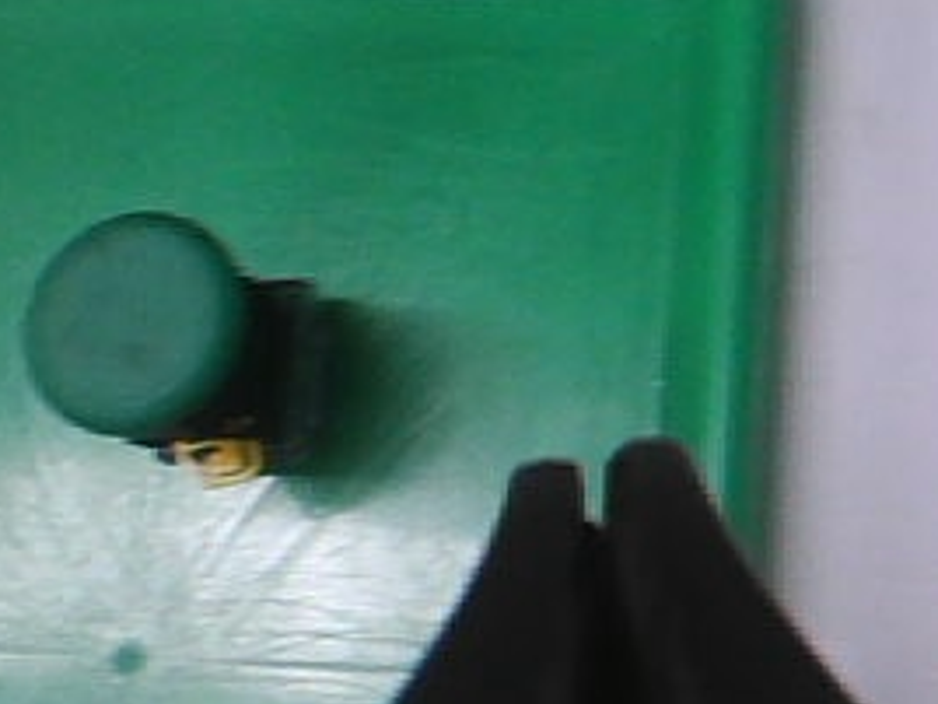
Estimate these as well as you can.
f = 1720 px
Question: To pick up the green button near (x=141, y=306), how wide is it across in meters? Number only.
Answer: 0.038

